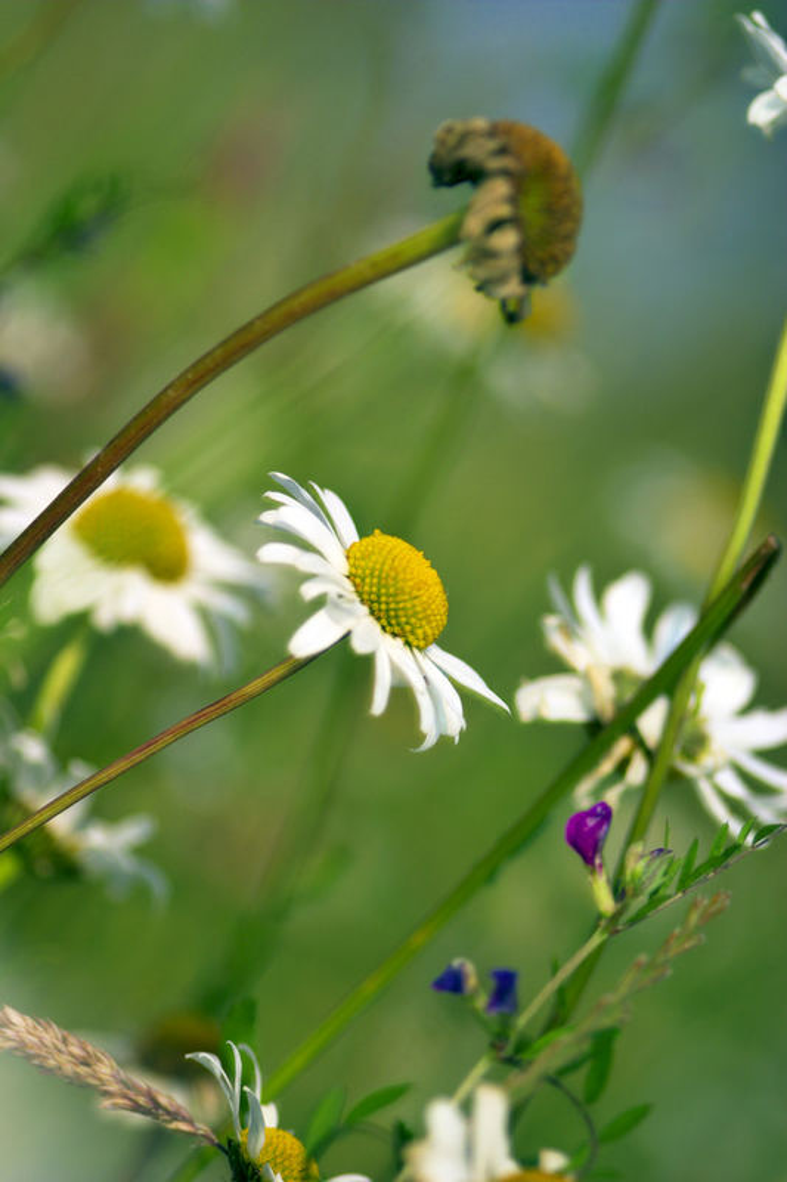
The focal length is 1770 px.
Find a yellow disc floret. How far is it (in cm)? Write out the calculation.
Pixel: (399, 588)
Endpoints: (361, 538), (436, 639)
Size in pixels = √((436 - 361)² + (639 - 538)²) = 126 px
Real size ≈ 1.4 cm
Distance from the camera = focal length × real size / size in pixels = 1770 × 1.4 / 126 = 19.7 cm
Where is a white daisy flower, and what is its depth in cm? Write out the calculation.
Pixel: (372, 606)
Endpoints: (272, 473), (464, 727)
Size in pixels = √((464 - 272)² + (727 - 473)²) = 318 px
Real size ≈ 3.6 cm
Distance from the camera = focal length × real size / size in pixels = 1770 × 3.6 / 318 = 20.0 cm
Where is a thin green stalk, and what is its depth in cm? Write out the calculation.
Pixel: (538, 808)
Endpoints: (272, 1092), (777, 542)
Size in pixels = √((777 - 272)² + (1092 - 542)²) = 747 px
Real size ≈ 8.6 cm
Distance from the camera = focal length × real size / size in pixels = 1770 × 8.6 / 747 = 20.4 cm
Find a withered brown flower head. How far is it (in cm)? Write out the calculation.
Pixel: (510, 204)
Endpoints: (483, 118), (526, 313)
Size in pixels = √((526 - 483)² + (313 - 118)²) = 200 px
Real size ≈ 2.2 cm
Distance from the camera = focal length × real size / size in pixels = 1770 × 2.2 / 200 = 19.5 cm
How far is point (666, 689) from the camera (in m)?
0.21
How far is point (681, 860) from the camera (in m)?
0.18
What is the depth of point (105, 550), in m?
0.27
